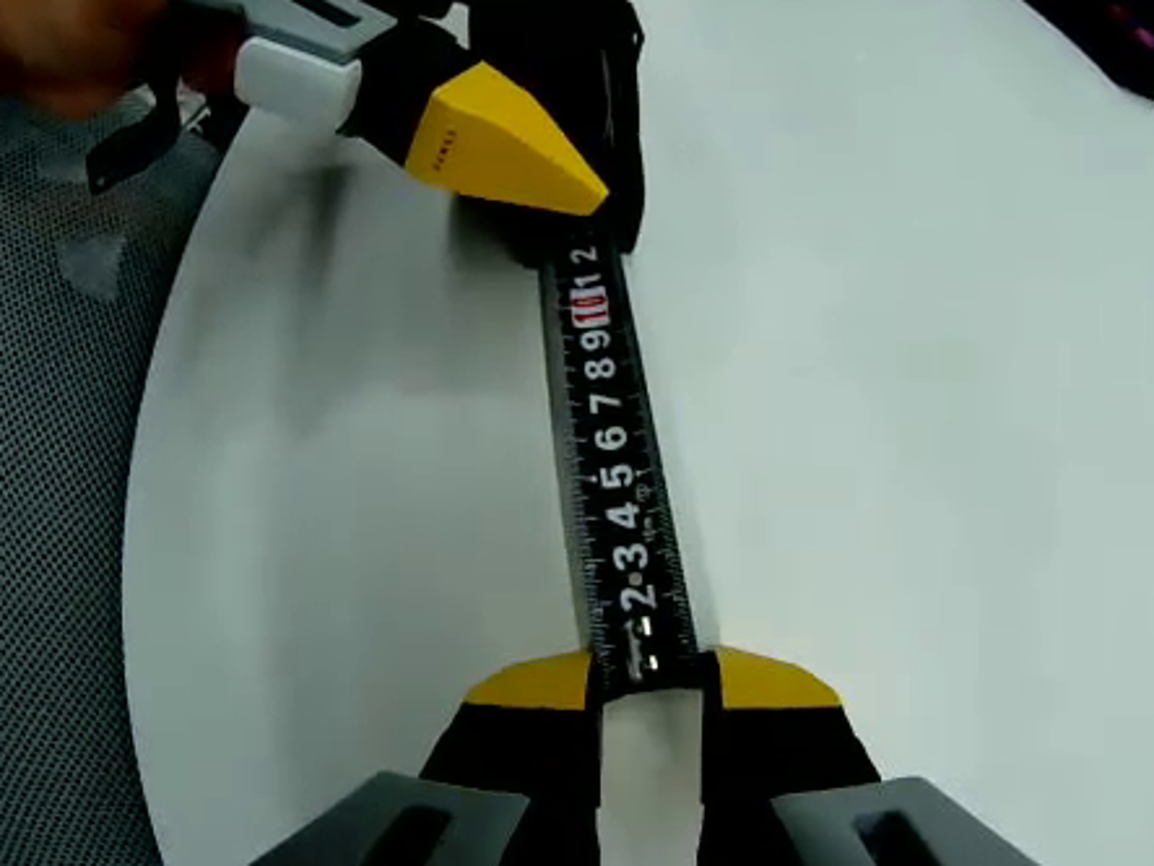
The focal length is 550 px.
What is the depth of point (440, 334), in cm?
16.9
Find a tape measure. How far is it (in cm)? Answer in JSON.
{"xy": [622, 529], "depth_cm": 11.5}
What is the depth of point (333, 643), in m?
0.128
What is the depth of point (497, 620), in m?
0.132
